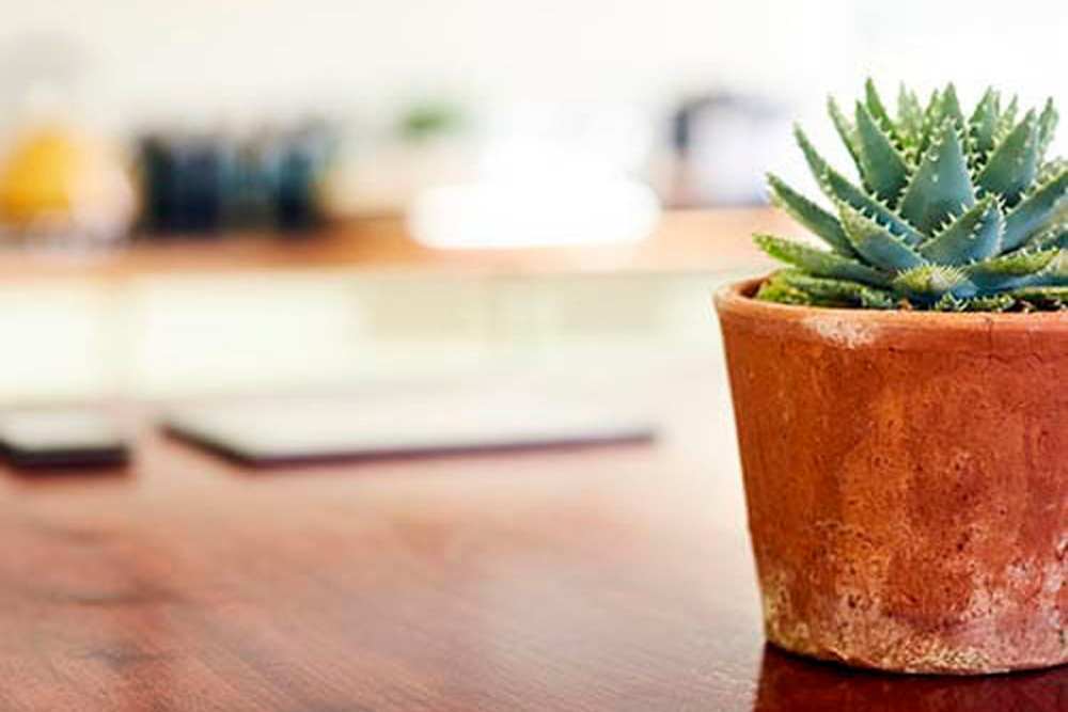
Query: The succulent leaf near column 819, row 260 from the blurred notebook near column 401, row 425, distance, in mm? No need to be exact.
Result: Approx. 451 mm
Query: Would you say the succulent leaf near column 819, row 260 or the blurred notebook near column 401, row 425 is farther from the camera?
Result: The blurred notebook
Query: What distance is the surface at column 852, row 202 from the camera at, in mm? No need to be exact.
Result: Approx. 957 mm
